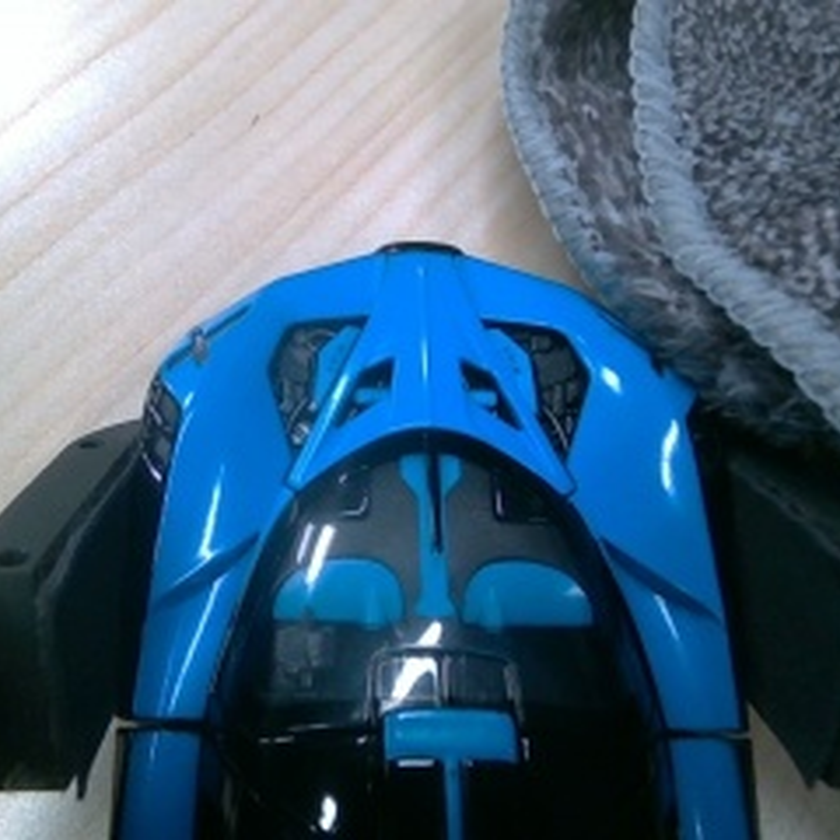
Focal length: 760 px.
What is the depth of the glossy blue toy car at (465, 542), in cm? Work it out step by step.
Real size ≈ 5.5 cm
Opposite edges: (158, 539), (708, 545)
Size in the image = sqrt((708 - 158)^2 + (545 - 539)^2) = 550 px
Distance from the camera = focal length * real size / size in the image = 760 * 5.5 / 550 = 7.6 cm
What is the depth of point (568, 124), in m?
0.12
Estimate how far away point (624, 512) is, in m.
0.08
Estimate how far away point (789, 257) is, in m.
0.10
